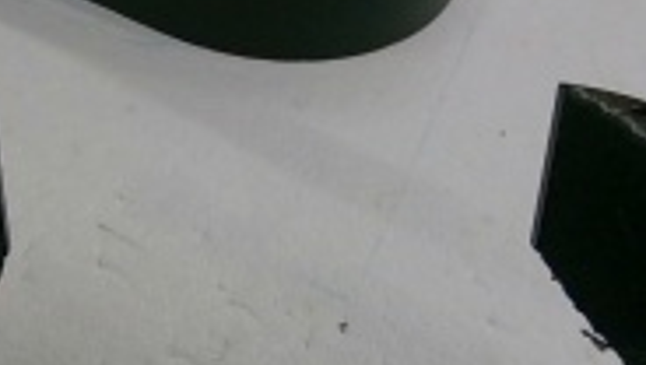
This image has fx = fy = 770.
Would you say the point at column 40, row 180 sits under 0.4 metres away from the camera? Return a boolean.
True

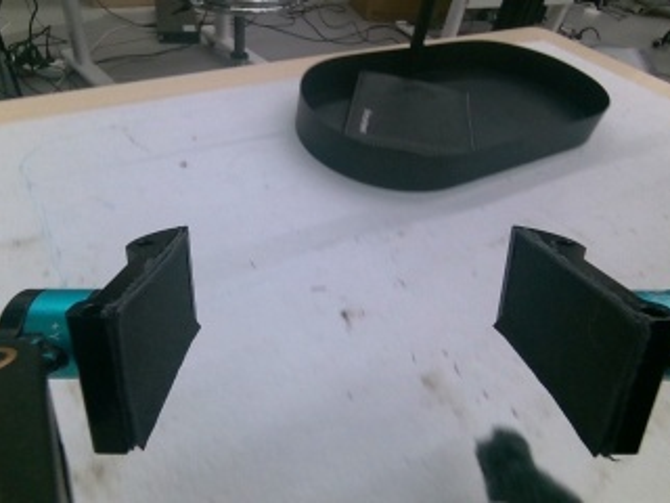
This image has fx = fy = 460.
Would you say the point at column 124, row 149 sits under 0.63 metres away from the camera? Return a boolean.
True

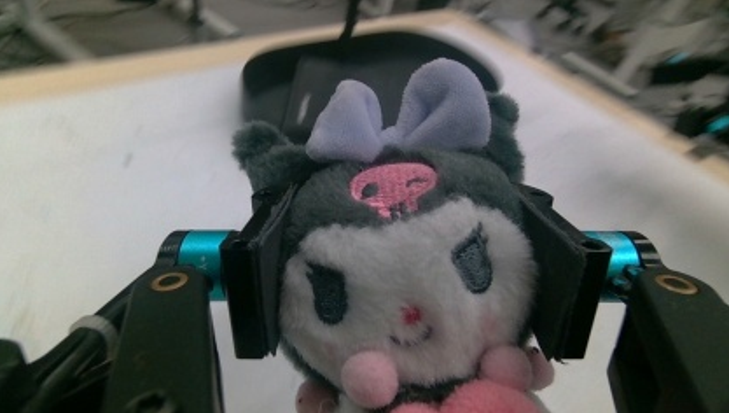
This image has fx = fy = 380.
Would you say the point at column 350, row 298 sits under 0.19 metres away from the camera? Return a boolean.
True

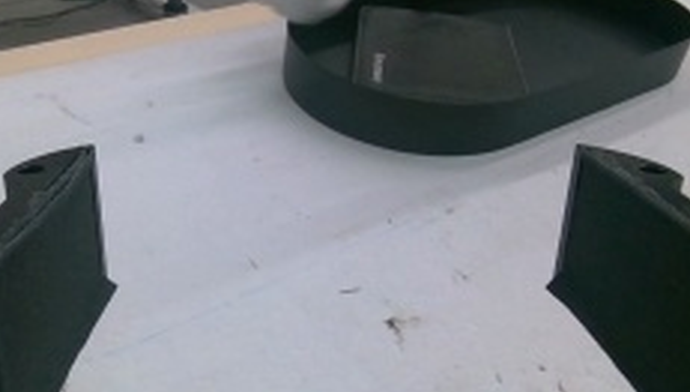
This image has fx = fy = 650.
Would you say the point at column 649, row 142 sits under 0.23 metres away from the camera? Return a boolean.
False

